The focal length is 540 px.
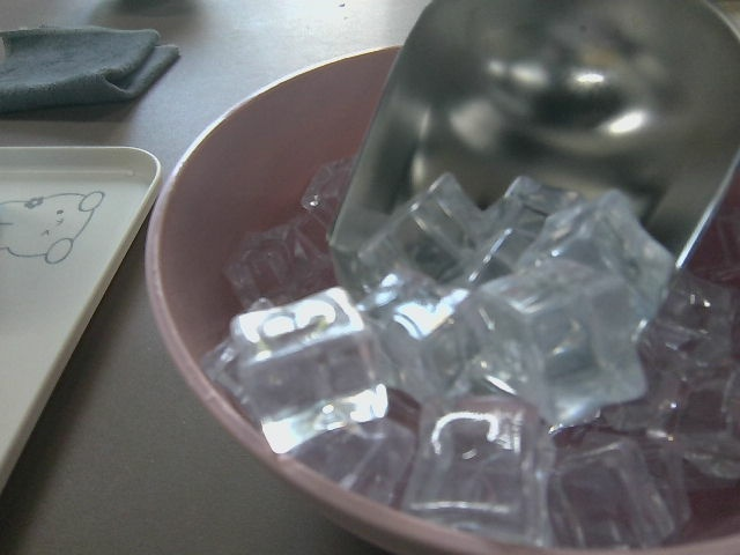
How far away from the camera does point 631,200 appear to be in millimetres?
173

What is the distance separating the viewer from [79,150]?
332 millimetres

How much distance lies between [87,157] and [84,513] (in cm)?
22.5

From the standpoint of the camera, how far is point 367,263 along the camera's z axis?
0.179 m

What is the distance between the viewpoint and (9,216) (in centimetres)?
30.3

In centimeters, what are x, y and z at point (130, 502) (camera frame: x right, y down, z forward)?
(-8.5, 7.9, 19.1)

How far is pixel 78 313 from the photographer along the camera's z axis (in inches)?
9.32

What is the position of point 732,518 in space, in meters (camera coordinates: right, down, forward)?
(0.094, 0.062, 0.138)

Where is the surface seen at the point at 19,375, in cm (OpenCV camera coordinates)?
(-14.9, 4.0, 22.8)

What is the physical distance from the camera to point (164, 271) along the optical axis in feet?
0.459

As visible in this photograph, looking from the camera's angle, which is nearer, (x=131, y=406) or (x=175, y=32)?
(x=131, y=406)

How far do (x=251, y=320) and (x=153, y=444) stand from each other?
0.302 feet

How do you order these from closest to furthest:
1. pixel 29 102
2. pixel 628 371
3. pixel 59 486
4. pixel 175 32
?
1. pixel 628 371
2. pixel 59 486
3. pixel 29 102
4. pixel 175 32

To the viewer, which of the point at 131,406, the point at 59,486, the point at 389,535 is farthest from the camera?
the point at 131,406

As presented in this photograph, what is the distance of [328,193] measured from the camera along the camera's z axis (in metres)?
0.216

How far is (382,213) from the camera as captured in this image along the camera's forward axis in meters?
0.187

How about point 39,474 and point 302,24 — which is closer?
point 39,474

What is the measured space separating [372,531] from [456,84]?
0.478ft

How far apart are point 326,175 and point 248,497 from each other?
0.126 m

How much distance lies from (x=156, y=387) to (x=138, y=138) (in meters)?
0.206

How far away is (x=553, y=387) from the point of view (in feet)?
0.449

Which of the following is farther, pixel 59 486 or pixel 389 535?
pixel 59 486

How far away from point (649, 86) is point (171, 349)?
0.161 metres
